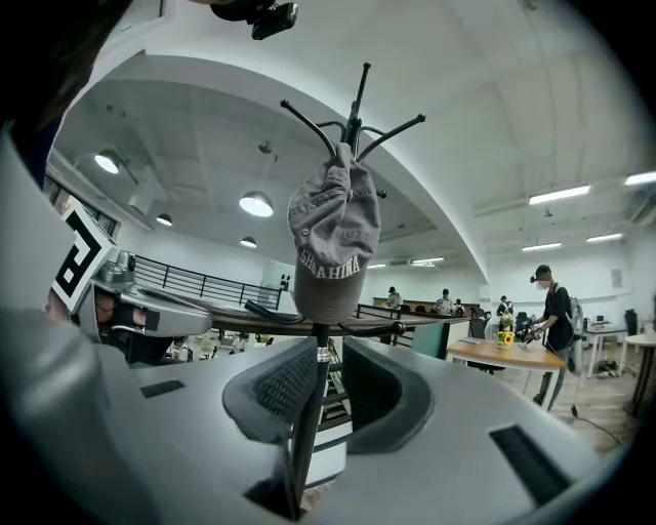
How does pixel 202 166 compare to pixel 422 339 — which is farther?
pixel 202 166

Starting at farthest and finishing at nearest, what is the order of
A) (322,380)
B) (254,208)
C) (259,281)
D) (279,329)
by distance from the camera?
(259,281), (254,208), (279,329), (322,380)

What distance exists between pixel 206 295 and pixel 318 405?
6.46 meters

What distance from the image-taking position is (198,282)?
15.302 ft

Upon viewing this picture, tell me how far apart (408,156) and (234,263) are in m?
6.06

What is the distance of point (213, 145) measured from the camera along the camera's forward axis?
6.675 ft

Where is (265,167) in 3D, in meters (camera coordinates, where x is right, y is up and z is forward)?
(-1.205, 1.852, 2.649)

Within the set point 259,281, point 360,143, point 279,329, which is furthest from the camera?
point 259,281

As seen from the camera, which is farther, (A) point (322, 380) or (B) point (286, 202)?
(B) point (286, 202)

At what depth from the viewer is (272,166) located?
8.584 feet

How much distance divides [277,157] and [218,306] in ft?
9.38

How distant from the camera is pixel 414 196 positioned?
1.36m

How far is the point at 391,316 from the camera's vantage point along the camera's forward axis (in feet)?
11.38

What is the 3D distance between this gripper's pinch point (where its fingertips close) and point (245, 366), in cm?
5.8

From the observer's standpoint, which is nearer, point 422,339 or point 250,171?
point 422,339

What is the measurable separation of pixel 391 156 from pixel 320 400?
1.39 metres

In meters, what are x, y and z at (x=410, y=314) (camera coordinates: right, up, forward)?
(1.866, -1.177, 3.141)

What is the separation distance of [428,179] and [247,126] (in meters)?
2.61

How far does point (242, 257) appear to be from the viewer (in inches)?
218.03

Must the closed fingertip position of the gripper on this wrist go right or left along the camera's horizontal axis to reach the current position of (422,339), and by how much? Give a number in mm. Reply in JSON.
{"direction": "right", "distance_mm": 596}

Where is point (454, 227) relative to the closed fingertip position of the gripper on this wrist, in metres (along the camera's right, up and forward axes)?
(1.667, 0.508, 1.558)

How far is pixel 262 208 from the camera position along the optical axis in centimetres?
212.7

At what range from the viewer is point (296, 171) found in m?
2.73

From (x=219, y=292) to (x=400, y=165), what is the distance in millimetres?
6428

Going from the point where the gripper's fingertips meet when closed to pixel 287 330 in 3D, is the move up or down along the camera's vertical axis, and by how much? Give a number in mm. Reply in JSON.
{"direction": "down", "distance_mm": 201}

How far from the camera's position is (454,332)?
118.4 cm

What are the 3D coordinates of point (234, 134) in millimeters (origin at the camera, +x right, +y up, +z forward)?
(-1525, 2082, 1878)
